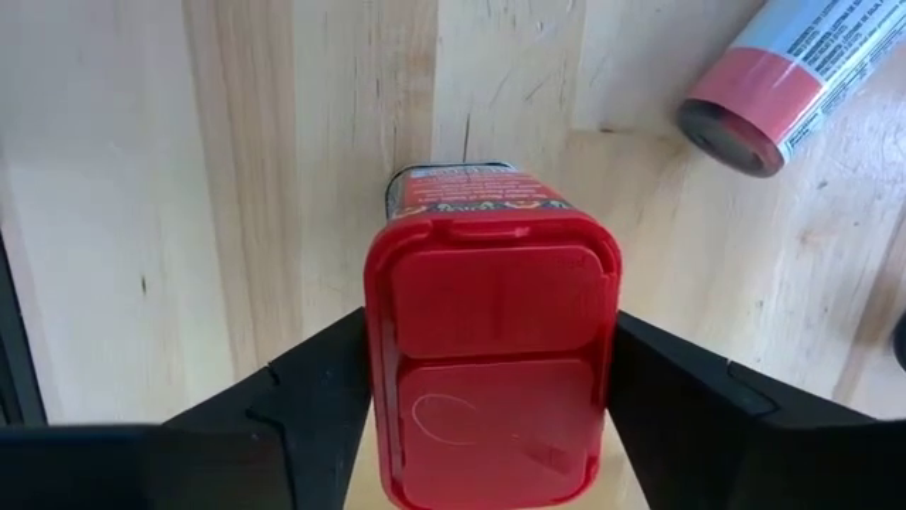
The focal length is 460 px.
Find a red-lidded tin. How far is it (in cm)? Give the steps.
Location: (491, 267)
Endpoints: (368, 335), (610, 335)
Apparent size = 610 - 368 = 242 px
Real size ~ 4.5 cm
Distance = focal length * real size / apparent size = 460 * 4.5 / 242 = 8.6 cm
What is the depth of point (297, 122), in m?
0.15
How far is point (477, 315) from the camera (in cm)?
8.3
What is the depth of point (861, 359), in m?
0.19
